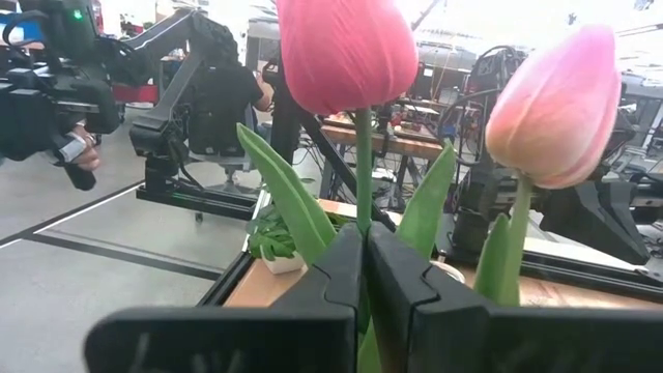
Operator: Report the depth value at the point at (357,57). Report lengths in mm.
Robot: 87 mm
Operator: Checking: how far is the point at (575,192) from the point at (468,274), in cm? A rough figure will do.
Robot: 31 cm
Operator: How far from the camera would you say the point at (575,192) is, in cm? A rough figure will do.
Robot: 29 cm
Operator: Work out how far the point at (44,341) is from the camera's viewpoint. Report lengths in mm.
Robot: 1240 mm
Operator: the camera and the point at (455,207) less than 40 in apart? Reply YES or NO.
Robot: YES
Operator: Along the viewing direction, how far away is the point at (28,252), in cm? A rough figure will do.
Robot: 172 cm
